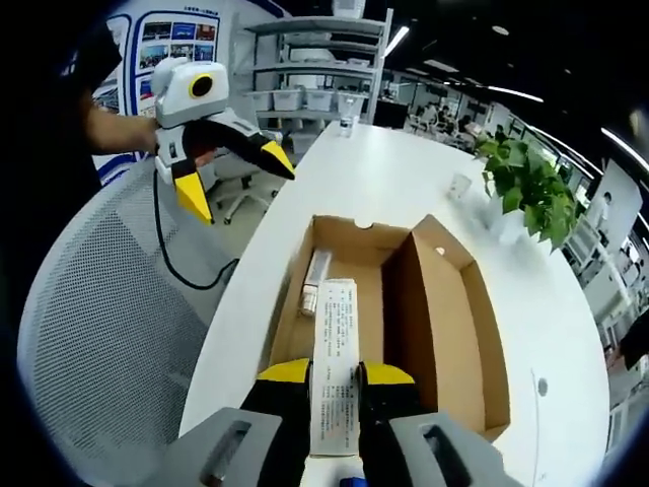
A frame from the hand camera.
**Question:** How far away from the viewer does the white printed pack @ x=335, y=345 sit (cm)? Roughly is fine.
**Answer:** Roughly 12 cm.

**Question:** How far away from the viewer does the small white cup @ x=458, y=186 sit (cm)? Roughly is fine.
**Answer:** Roughly 59 cm.

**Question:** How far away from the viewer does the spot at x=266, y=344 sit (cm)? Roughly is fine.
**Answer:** Roughly 26 cm.

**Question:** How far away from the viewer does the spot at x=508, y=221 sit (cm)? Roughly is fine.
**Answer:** Roughly 45 cm.

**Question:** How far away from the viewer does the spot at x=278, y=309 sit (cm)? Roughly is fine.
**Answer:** Roughly 30 cm.

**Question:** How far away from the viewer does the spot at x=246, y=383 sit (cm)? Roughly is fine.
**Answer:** Roughly 22 cm.

